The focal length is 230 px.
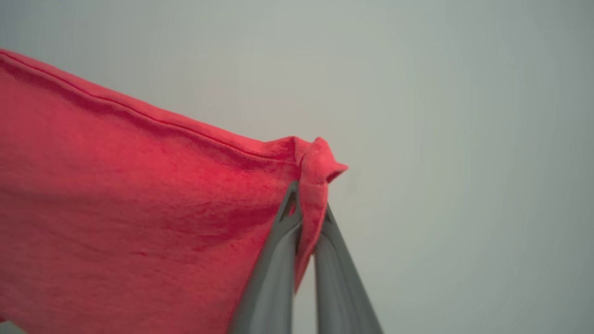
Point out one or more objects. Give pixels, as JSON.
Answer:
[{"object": "stitched hem", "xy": [153, 119]}]

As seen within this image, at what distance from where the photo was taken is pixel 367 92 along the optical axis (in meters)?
0.27

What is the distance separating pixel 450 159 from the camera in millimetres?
274

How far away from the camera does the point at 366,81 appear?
267 millimetres

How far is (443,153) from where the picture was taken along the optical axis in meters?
0.27

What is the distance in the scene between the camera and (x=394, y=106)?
0.27m
